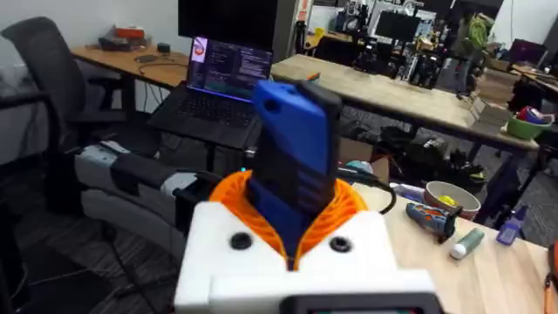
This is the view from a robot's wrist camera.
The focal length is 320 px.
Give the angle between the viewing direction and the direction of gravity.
64 degrees
